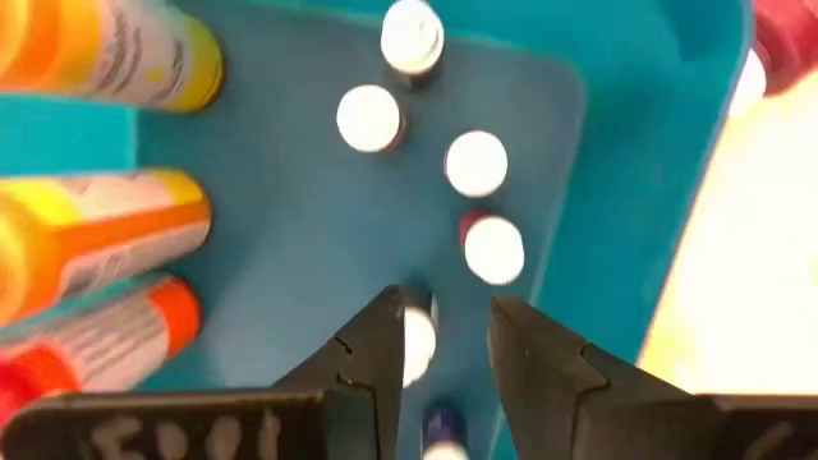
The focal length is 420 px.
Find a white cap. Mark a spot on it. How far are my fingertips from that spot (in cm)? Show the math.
Where the fingertips would meet: pixel (451, 306), depth: about 11.0 cm
White cap: pixel (476, 155), depth: about 11.9 cm
Forward = object depth - fingertip depth = 11.9 - 11.0 = 0.9 cm
Right of the fingertips: about 0.8 cm
Down from the fingertips: about -4.2 cm
Distance = sqrt(forward^2 + right^2 + down^2) = sqrt(0.9^2 + 0.8^2 + (-4.2)^2) = 4.4 cm
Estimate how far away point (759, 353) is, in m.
0.167
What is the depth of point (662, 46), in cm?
10.2
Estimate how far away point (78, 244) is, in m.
0.105
